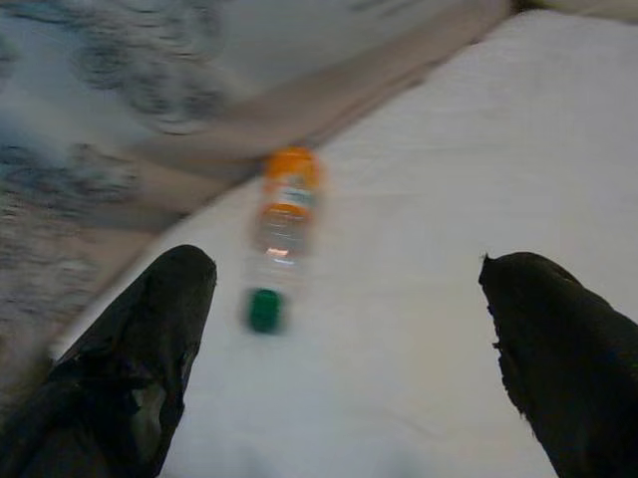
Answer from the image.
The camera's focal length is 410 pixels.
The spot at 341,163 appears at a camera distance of 0.459 metres.
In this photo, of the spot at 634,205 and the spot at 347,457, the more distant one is the spot at 634,205.
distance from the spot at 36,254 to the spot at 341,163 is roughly 0.300 metres
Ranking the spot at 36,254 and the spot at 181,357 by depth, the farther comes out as the spot at 36,254.
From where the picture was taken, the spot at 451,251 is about 0.350 metres away.
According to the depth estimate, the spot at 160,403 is 0.067 metres from the camera.
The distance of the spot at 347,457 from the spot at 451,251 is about 0.188 metres.
